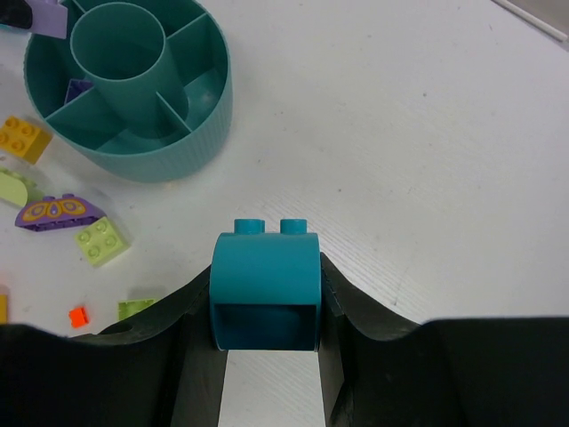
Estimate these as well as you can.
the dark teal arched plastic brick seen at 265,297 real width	33 mm
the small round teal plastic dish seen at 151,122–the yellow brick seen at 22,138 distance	131 mm
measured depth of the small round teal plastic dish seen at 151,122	292 mm
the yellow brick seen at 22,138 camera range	317 mm
